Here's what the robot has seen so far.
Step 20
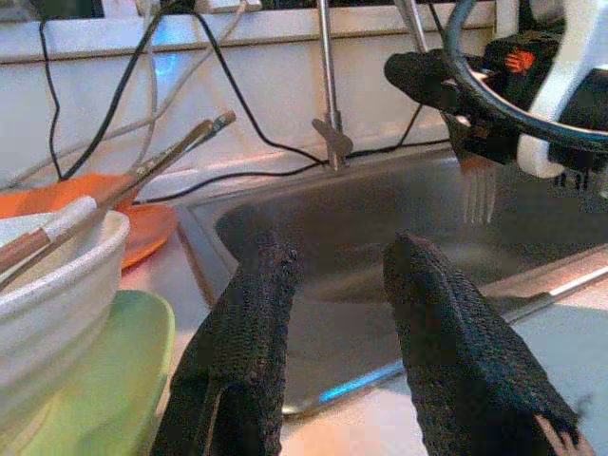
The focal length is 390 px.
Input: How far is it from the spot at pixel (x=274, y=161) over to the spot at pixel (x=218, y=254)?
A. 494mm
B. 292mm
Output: B
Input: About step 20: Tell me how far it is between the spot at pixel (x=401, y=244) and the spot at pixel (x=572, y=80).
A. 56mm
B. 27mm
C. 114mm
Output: C
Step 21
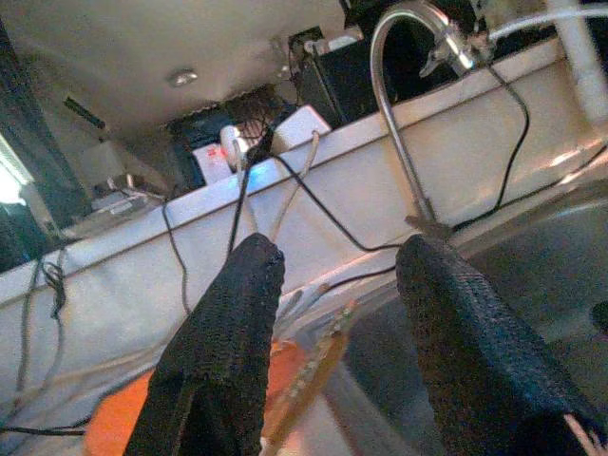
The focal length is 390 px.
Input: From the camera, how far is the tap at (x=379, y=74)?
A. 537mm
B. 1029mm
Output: A
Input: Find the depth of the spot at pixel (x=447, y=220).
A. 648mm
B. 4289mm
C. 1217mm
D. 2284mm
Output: A
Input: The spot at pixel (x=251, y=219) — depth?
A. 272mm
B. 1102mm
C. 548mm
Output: C
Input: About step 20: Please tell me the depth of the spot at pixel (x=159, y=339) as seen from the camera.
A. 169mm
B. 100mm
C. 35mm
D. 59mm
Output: A
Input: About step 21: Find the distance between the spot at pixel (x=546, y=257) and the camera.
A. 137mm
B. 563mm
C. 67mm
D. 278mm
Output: B
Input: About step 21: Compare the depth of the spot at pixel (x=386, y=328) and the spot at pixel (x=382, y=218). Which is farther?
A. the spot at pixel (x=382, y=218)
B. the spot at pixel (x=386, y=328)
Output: A
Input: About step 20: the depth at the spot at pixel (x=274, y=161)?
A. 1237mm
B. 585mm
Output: B
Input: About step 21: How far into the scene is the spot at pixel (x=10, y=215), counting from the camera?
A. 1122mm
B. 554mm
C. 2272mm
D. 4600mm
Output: B
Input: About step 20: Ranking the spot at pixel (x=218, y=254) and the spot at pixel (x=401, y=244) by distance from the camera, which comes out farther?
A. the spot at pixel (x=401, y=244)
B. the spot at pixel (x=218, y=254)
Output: B
